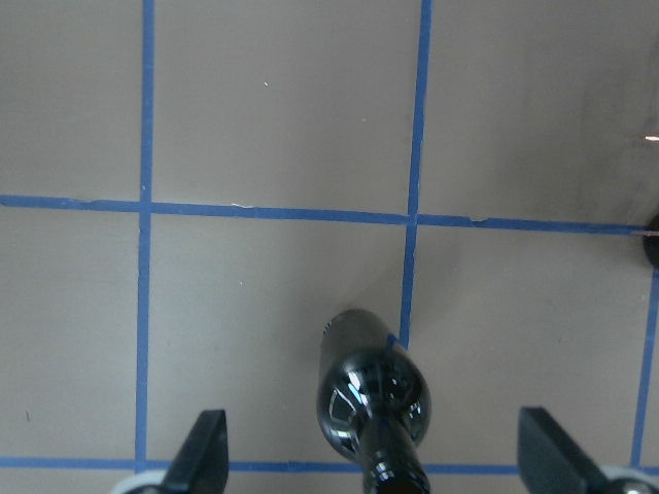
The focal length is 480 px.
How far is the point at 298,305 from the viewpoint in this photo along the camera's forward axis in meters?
0.441

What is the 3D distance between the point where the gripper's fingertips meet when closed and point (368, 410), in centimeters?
12.3

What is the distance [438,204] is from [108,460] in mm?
388

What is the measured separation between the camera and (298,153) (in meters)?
0.429

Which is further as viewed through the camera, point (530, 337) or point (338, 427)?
point (530, 337)

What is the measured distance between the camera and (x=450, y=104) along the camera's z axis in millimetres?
434

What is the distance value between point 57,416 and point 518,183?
1.566 feet

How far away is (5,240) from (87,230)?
2.82 inches

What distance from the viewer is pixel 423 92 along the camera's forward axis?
431 mm

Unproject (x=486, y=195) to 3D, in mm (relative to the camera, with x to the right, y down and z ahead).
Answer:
(142, -48, 443)

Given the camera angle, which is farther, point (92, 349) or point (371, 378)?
point (92, 349)

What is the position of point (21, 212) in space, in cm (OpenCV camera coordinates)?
(-27.6, -3.0, 41.9)

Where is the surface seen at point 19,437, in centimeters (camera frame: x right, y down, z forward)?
(-29.0, 17.7, 43.5)

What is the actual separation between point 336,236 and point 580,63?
0.276 metres

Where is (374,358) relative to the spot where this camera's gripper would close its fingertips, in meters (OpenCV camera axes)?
(0.013, 0.012, 0.137)

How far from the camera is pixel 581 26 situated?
434mm

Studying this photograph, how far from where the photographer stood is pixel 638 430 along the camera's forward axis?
0.472 m

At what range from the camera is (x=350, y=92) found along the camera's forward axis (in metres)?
0.427

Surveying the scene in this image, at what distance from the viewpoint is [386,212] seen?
43.8cm

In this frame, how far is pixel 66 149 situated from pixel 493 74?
0.387 meters

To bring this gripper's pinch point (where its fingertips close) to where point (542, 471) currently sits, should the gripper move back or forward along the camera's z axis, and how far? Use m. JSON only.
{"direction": "back", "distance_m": 0.031}

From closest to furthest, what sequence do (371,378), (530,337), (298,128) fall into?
1. (371,378)
2. (298,128)
3. (530,337)

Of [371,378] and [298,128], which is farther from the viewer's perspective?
[298,128]

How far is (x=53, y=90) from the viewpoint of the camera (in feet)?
1.351

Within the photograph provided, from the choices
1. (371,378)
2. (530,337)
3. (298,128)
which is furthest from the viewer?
(530,337)

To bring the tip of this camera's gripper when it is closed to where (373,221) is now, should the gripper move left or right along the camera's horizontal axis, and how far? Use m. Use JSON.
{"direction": "right", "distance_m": 0.024}

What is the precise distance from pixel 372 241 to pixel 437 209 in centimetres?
6.7
